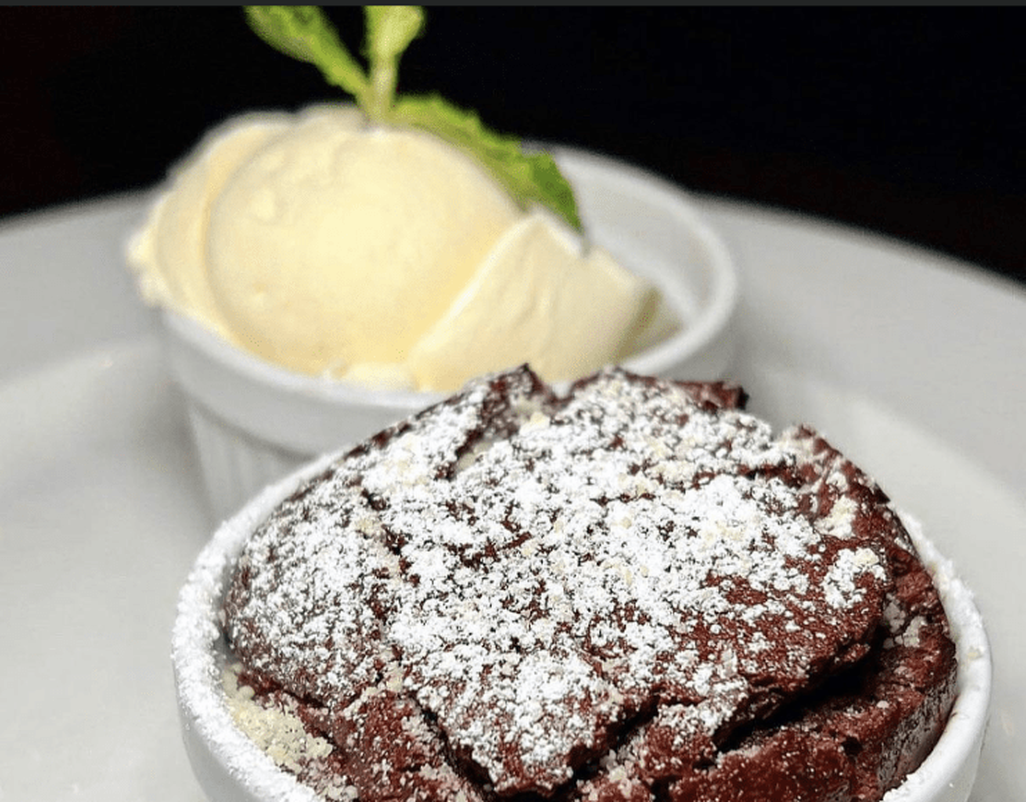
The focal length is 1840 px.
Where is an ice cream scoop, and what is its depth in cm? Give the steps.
Pixel: (378, 259)
Edge pixels: (154, 209), (652, 317)
Apparent span = √((652 − 154)² + (317 − 209)²) = 510 px
Actual span ≈ 7.6 cm
Distance = focal length × actual span ÷ apparent span = 1840 × 7.6 ÷ 510 = 27.4 cm
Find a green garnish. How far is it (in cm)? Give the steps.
Pixel: (403, 108)
Edge pixels: (248, 6), (578, 216)
Apparent span = √((578 − 248)² + (216 − 6)²) = 391 px
Actual span ≈ 6.0 cm
Distance = focal length × actual span ÷ apparent span = 1840 × 6.0 ÷ 391 = 28.2 cm
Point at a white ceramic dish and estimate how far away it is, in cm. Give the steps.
Pixel: (333, 416)
Edge pixels: (195, 437), (723, 245)
Apparent span = √((723 − 195)² + (437 − 245)²) = 562 px
Actual span ≈ 8.3 cm
Distance = focal length × actual span ÷ apparent span = 1840 × 8.3 ÷ 562 = 27.2 cm
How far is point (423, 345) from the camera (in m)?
0.27
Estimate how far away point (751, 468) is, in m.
0.21
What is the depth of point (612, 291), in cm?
28.1
